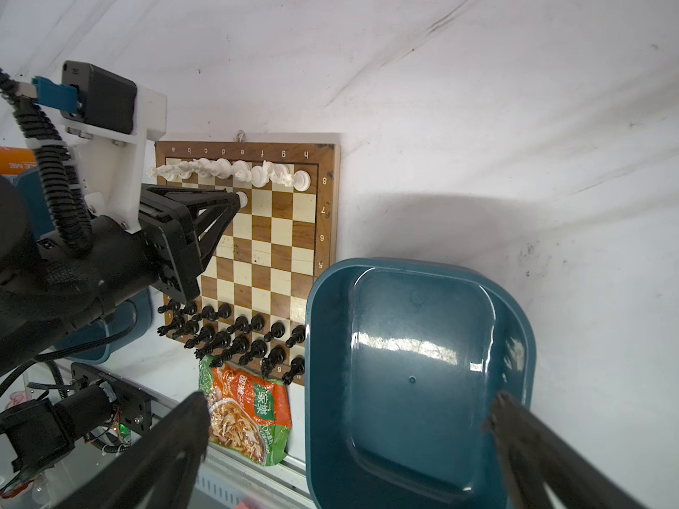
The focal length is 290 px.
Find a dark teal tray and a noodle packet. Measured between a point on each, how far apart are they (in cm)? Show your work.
Dark teal tray: at (419, 335), depth ≈ 27.0 cm
Noodle packet: at (247, 400), depth ≈ 35.0 cm
Difference in the image plane ≈ 21.2 cm
Depth difference = 35.0 − 27.0 = 8.0 cm
Distance = √(difference in the image plane² + depth difference²) = √(21.2² + 8.0²) = 22.7 cm
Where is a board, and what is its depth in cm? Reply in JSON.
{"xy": [276, 248], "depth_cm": 30.3}
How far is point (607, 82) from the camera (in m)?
0.197
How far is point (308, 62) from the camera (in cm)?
27.5
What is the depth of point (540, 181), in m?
0.219
